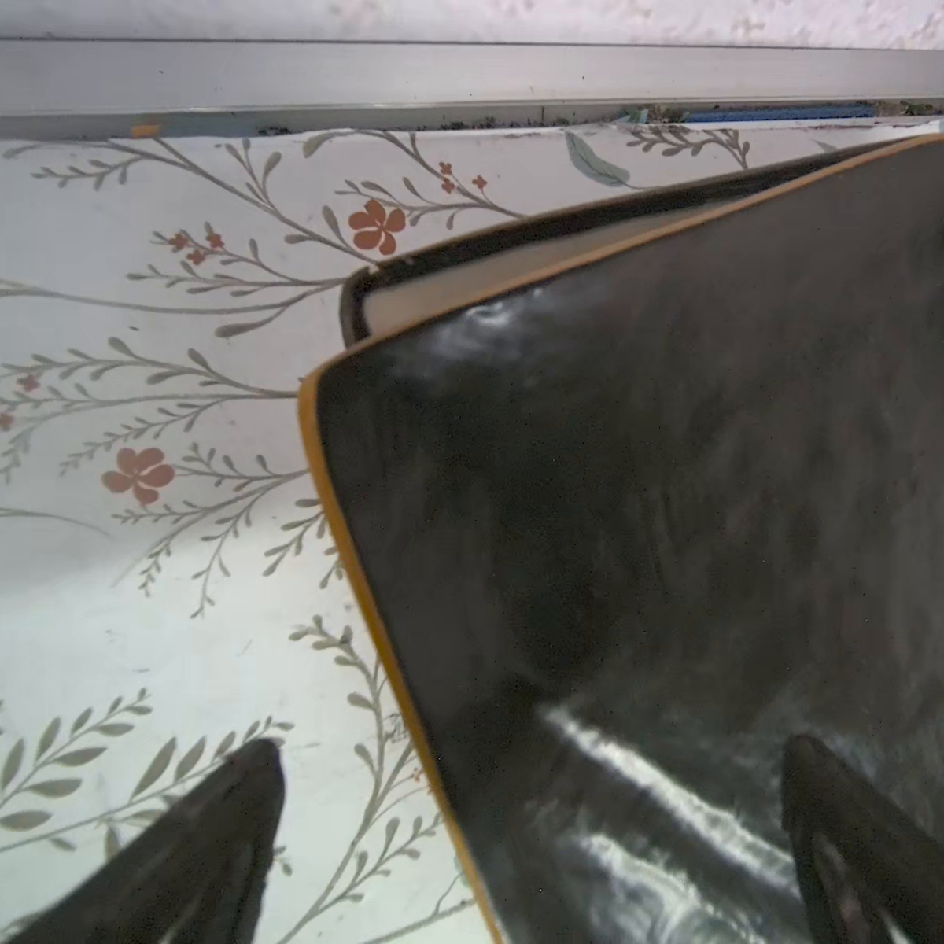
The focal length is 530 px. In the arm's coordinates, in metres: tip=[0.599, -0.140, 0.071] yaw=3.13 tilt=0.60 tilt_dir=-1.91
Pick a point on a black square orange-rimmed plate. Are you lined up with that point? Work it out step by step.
Black square orange-rimmed plate: at (717, 493)
Where the gripper would land if it went straight down: (520, 744)
Gap right in the picture ≈ 0.046 m
Gap up in the picture ≈ 0.048 m
Picture right, in the arm's axes = (cos(yaw), sin(yaw)) = (cos(3.13), sin(3.13)) = (-1.000, 0.012)
Picture up, in the arm's axes = (-sin(yaw), cos(yaw)) = (-0.012, -1.000)
Move = gap right × picture right + gap up × picture up = 0.046 × (-1.000, 0.012) + 0.048 × (-0.012, -1.000) = (-0.047, -0.047) m
Goal = tip + move = (0.599, -0.140) + (-0.047, -0.047) = (0.552, -0.187) m
Distance to move = √((-0.047)² + (-0.047)²) = 0.066 m
Lined up (within 0.02 m)? 0.066 ≥ 0.02, so no
